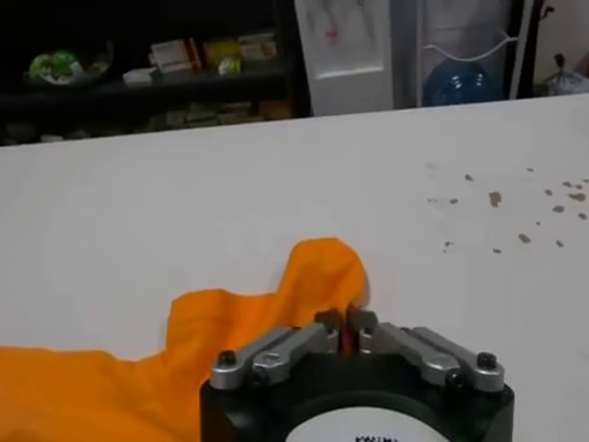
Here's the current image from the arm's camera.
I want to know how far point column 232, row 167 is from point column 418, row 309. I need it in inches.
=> ~9.1in.
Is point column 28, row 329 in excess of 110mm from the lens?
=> Yes.
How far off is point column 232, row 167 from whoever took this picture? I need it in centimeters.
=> ~38.4cm.
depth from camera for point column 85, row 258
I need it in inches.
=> ~12.7in.
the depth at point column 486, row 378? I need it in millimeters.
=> ~140mm.
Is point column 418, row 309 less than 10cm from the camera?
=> No.
